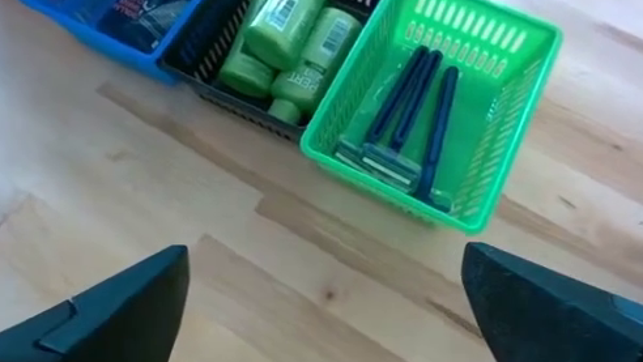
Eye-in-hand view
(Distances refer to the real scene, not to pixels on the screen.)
Compute the norm of the vector from the point at 161,62 to the point at 109,99. -> The point at 161,62 and the point at 109,99 are 7.7 cm apart.
does the point at 178,45 exceed 12 cm in distance from the camera
Return a boolean. -> true
Estimate how far from the lens the point at 161,62 is. -> The point at 161,62 has a depth from the camera of 26.9 cm.
How far does the camera sit from the point at 109,99? -> The z-distance from the camera to the point at 109,99 is 31.6 cm.
I want to know how far the point at 558,197 is from the camera. -> The point at 558,197 lies at roughly 30.4 cm from the camera.
Compare the point at 316,212 with the point at 629,343: which one is closer to the camera? -> Between the point at 629,343 and the point at 316,212, the nearer to the camera turns out to be the point at 629,343.
the depth at the point at 624,218? -> The distance from the camera to the point at 624,218 comes out to 30.0 cm.
